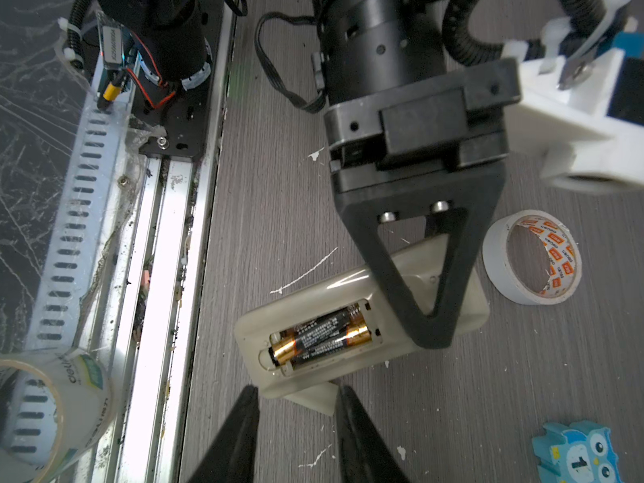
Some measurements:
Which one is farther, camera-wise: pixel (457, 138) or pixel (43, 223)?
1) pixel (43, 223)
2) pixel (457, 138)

1

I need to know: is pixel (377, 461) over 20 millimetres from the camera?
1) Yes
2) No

1

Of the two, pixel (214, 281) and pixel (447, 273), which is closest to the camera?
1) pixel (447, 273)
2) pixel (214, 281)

1

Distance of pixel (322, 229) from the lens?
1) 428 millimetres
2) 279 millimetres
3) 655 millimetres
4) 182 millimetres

2

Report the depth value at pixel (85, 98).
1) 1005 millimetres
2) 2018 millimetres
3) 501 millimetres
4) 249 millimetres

4

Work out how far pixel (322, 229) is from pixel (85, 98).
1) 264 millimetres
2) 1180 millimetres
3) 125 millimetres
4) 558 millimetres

1

